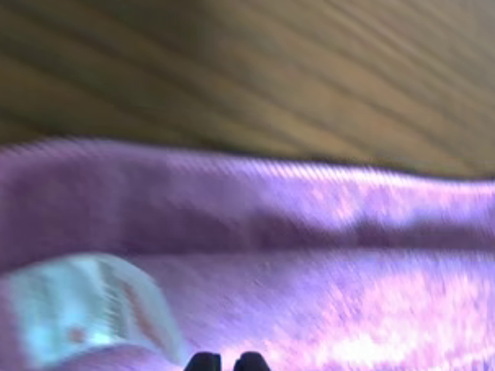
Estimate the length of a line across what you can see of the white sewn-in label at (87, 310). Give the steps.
Real size ≈ 3.7 cm
Edge pixels: (14, 312), (168, 308)
Size in the image = √((168 − 14)² + (312 − 308)²) = 154 px
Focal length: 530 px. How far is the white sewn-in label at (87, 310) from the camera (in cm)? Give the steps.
Depth = focal length × real size ÷ size in the image = 530 × 3.7 ÷ 154 = 12.7 cm
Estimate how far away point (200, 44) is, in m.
0.15
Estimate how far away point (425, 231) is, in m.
0.20
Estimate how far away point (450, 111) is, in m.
0.22
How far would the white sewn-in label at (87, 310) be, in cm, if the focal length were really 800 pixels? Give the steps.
Depth = focal length × real size ÷ size in the image = 800 × 3.7 ÷ 154 = 19.2 cm
